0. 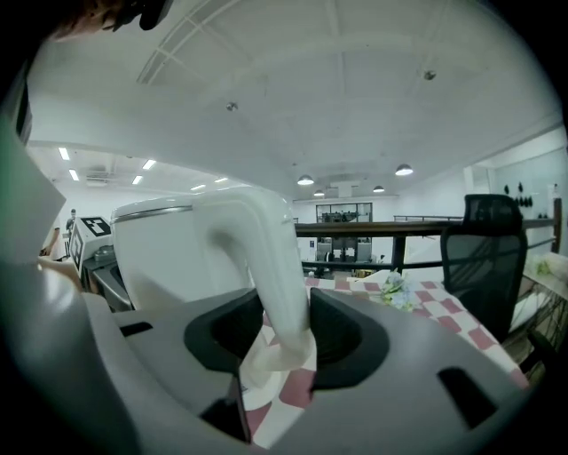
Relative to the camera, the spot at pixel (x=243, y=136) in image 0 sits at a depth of 3.11 meters.
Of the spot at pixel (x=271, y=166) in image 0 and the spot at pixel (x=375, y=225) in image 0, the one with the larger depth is the spot at pixel (x=271, y=166) in image 0.
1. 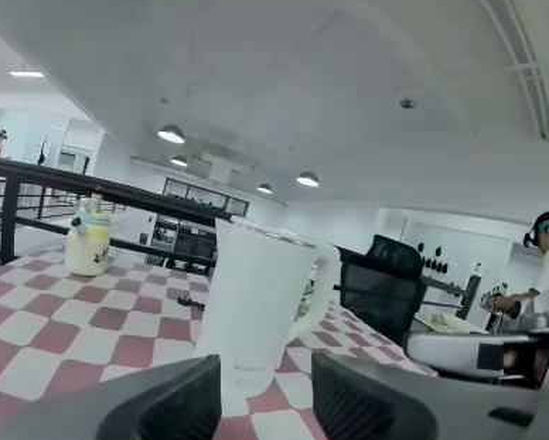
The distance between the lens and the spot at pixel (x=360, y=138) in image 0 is 3.25 meters.
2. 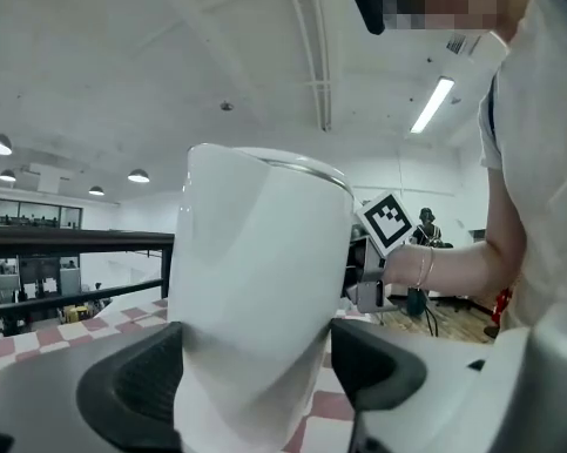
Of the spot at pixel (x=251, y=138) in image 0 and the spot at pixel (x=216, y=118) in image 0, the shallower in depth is the spot at pixel (x=216, y=118) in image 0.
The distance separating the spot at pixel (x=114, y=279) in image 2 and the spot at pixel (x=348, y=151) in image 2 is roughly 7.83 meters.
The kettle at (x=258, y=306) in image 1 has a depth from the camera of 0.26 meters.
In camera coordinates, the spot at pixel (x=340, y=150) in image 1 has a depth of 5.01 meters.
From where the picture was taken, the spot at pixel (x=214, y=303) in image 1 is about 0.27 meters away.
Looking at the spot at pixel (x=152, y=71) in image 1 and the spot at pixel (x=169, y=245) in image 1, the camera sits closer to the spot at pixel (x=152, y=71) in image 1.
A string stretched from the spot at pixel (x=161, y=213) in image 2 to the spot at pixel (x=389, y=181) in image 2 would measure 5.60 meters.
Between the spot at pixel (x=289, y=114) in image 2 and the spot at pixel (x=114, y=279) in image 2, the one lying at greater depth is the spot at pixel (x=114, y=279) in image 2.
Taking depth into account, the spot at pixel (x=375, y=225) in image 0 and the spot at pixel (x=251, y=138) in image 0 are 3.92 meters apart.
